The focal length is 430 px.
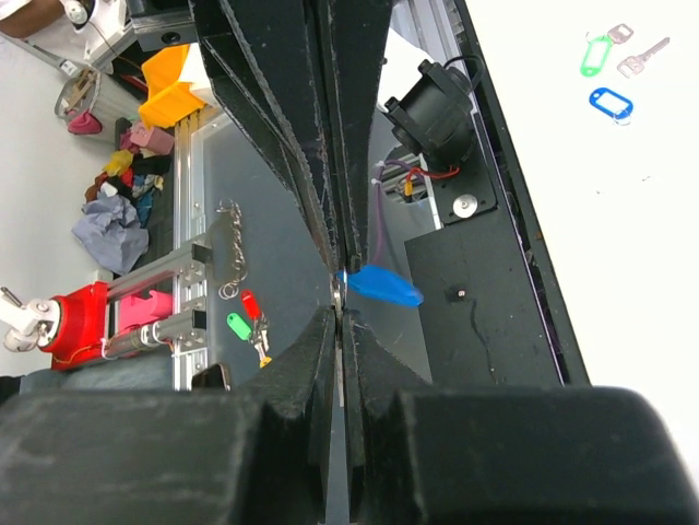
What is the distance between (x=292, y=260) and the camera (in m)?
0.651

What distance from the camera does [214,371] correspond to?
662 millimetres

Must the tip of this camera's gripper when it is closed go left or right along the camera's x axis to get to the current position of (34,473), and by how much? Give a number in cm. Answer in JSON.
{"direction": "left", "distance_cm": 1.9}

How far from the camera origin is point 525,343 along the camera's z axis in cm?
45.0

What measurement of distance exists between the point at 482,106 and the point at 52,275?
2.234 m

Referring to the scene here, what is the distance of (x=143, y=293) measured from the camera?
2.752ft

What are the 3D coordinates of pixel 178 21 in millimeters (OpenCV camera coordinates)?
(-52, -74, 132)

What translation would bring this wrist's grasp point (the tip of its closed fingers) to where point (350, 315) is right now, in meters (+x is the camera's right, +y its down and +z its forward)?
(0.004, -0.002, -0.019)

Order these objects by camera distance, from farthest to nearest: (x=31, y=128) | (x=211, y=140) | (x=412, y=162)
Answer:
1. (x=31, y=128)
2. (x=211, y=140)
3. (x=412, y=162)

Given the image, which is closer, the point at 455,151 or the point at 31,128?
the point at 455,151

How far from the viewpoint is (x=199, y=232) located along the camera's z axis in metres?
0.788

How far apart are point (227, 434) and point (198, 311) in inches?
28.54

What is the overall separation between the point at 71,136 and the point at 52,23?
1.511 m

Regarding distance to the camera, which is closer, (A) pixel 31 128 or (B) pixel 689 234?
(B) pixel 689 234

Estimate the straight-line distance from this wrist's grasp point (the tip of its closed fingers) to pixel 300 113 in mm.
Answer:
71

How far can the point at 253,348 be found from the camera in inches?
25.49

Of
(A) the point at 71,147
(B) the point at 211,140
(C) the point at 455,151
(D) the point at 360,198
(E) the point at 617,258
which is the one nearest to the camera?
(D) the point at 360,198

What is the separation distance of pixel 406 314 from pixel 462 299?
0.073 meters

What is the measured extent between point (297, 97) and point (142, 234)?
8.051 feet

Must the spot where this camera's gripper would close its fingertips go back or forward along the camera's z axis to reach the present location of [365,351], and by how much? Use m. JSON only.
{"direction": "back", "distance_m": 0.050}

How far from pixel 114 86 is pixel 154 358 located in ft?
7.080

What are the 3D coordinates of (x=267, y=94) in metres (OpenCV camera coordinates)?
(-0.019, -0.040, 0.103)

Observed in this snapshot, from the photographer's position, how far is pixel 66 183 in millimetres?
2291

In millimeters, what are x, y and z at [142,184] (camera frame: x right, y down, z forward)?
(-1144, -428, 2390)

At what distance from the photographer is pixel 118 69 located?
127.4 centimetres

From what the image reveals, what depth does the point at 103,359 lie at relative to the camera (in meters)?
0.830
